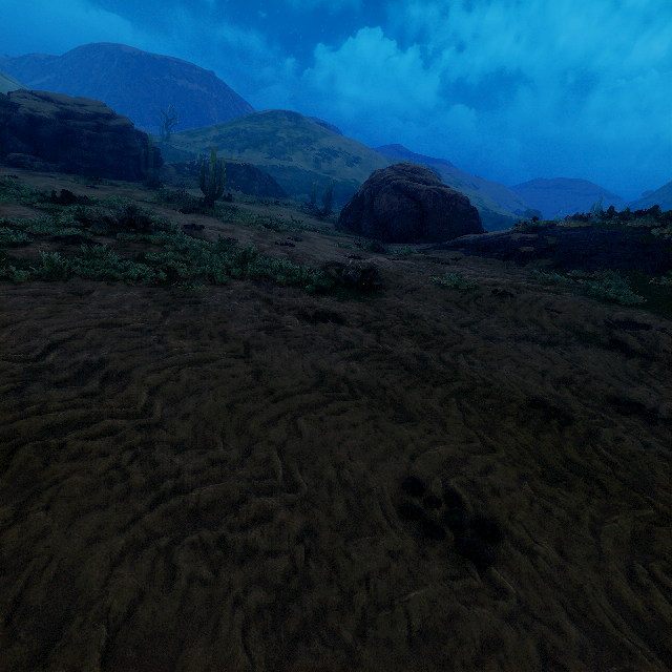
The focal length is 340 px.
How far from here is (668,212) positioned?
1091 centimetres

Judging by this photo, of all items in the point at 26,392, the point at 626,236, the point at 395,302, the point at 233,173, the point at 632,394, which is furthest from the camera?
the point at 233,173

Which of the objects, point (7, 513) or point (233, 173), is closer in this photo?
point (7, 513)

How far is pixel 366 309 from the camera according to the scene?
6527 millimetres

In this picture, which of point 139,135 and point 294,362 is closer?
point 294,362

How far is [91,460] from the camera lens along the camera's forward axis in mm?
2311

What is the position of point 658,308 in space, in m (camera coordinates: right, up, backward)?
(7.02, 0.60, -7.30)

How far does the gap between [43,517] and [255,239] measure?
35.3 feet

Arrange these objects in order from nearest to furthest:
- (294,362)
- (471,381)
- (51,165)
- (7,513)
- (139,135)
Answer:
1. (7,513)
2. (294,362)
3. (471,381)
4. (51,165)
5. (139,135)

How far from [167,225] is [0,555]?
1143cm

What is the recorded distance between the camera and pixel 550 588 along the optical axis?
2064 mm

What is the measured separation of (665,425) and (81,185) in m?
22.6

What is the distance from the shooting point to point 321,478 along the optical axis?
255cm

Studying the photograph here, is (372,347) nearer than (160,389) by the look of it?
No

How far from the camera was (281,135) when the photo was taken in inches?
2803

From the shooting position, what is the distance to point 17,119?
20.1 metres

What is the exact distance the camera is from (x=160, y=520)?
2021mm

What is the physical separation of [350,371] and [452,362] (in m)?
1.65

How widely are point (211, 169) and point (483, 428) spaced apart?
57.6 feet

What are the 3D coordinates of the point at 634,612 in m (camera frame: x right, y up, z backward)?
(1.81, -1.68, -2.04)

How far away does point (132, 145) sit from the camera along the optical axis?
86.1 feet

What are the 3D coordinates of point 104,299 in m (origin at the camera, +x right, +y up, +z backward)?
(-3.33, 0.52, -4.83)

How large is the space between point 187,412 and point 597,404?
4.98m
